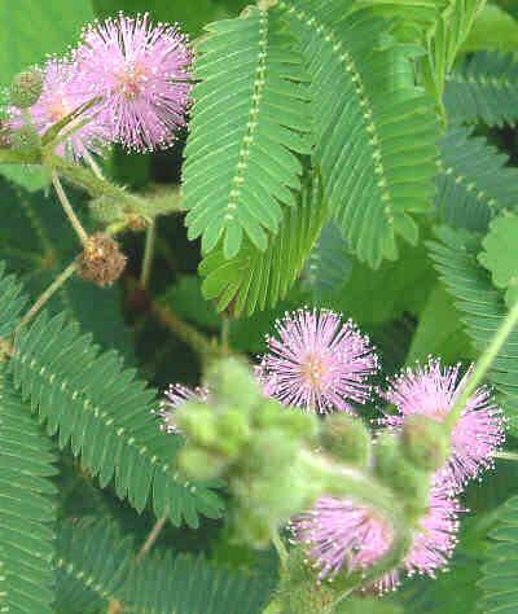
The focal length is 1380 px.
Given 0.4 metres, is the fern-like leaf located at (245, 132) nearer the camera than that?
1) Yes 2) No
1
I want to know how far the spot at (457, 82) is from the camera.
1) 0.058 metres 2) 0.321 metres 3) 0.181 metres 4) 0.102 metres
2
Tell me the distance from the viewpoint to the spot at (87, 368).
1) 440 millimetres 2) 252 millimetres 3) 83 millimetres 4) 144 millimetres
2
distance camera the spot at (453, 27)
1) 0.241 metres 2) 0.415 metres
1
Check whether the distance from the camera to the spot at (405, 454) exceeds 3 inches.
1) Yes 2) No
1
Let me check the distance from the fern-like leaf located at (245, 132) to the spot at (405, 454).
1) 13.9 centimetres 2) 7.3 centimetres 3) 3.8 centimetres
2
